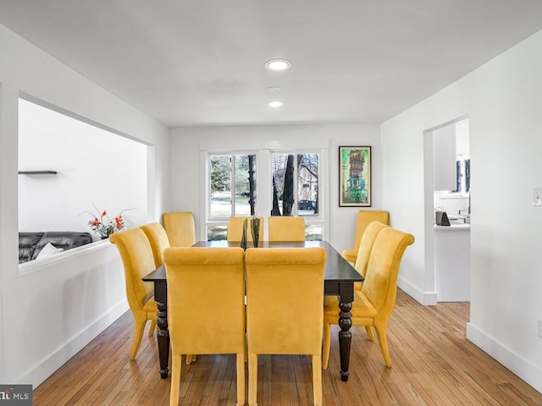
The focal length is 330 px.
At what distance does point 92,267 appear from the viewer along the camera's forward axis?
3083mm

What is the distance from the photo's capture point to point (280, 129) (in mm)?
5089

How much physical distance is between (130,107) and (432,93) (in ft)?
10.8

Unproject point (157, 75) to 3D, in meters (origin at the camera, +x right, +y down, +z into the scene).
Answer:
(-0.97, -1.09, 2.84)

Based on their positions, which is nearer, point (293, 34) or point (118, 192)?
point (293, 34)

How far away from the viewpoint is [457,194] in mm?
6068

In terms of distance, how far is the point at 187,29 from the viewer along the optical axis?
2.03 metres

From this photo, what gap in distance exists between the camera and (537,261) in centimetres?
216

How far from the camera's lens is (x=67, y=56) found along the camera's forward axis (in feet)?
7.86

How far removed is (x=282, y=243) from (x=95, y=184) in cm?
279

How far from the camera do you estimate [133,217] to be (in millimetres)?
4603

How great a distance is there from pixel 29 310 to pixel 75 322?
0.63 m

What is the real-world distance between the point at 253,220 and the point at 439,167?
94.6 inches

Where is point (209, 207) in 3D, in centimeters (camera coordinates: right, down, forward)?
(-99, 7, 531)

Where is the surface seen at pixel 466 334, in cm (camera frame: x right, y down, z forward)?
(174, 118, 295)

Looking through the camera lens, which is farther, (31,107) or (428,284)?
(31,107)

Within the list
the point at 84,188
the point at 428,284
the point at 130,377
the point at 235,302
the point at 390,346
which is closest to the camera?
the point at 235,302

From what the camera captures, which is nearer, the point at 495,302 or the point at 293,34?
the point at 293,34

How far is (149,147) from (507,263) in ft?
13.8

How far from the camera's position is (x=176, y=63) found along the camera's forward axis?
8.43 ft

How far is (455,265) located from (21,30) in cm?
445

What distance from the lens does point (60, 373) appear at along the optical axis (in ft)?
7.93

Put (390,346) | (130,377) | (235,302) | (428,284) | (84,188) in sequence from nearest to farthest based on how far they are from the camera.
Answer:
(235,302), (130,377), (390,346), (428,284), (84,188)
